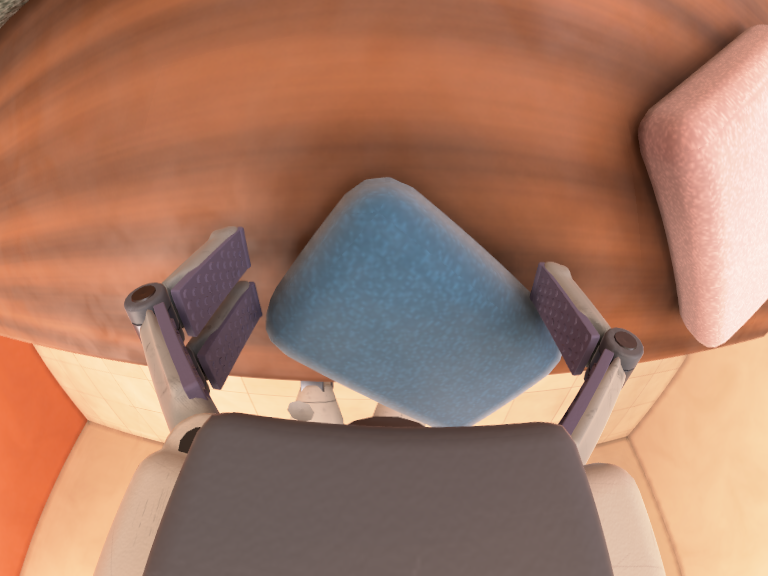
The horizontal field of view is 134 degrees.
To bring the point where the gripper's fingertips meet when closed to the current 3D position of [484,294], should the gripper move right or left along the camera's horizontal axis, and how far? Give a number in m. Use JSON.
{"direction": "right", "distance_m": 0.033}

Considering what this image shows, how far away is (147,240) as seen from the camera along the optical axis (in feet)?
0.481

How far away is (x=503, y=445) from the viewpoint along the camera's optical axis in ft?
0.068

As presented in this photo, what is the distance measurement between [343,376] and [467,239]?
7.6 cm

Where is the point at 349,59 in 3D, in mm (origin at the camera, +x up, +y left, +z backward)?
(89, 13, -106)

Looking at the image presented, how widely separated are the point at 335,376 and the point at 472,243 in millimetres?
79

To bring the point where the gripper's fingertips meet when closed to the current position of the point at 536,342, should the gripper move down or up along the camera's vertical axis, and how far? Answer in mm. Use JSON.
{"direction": "down", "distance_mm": 28}

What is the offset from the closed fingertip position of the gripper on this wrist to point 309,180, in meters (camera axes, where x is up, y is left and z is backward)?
(0.041, 0.036, -0.001)

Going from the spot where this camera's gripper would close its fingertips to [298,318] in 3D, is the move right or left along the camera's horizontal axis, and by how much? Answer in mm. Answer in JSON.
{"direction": "left", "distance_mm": 36}

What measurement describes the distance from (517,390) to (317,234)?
115 millimetres

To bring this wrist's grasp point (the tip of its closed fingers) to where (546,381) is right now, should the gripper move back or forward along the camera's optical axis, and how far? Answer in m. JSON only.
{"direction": "forward", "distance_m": 1.167}

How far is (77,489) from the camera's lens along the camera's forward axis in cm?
121.4

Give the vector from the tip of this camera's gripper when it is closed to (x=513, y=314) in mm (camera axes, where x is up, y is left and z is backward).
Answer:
(-15, -47, 10)

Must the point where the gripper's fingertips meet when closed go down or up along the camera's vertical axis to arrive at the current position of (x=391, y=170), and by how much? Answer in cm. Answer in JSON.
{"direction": "up", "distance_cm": 4.4}

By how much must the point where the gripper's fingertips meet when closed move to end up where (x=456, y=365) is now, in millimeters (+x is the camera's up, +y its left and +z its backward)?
(-37, -26, 1)

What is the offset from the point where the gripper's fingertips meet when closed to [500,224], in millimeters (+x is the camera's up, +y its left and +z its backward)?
(25, -51, -12)

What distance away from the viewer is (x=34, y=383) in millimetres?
1228

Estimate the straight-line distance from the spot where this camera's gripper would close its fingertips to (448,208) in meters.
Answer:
0.040

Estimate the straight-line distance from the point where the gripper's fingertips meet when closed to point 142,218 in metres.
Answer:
0.137

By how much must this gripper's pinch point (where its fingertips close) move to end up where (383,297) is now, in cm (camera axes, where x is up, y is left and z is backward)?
(-0.8, 0.4, 2.0)
